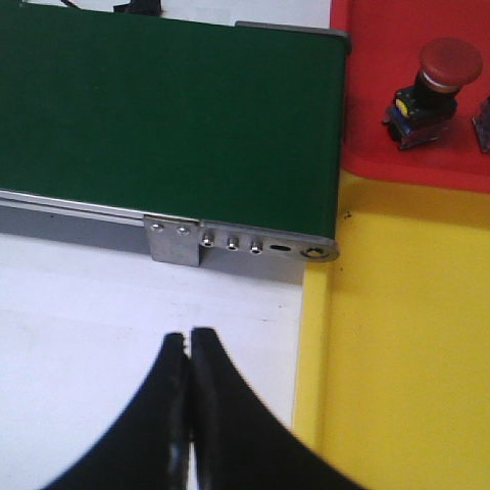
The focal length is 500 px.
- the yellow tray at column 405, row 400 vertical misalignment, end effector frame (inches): down: 5
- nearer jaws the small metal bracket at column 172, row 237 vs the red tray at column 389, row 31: small metal bracket
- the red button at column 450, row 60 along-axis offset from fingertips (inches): 9
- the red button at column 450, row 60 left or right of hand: right
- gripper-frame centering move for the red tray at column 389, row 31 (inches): right: 7; up: 3
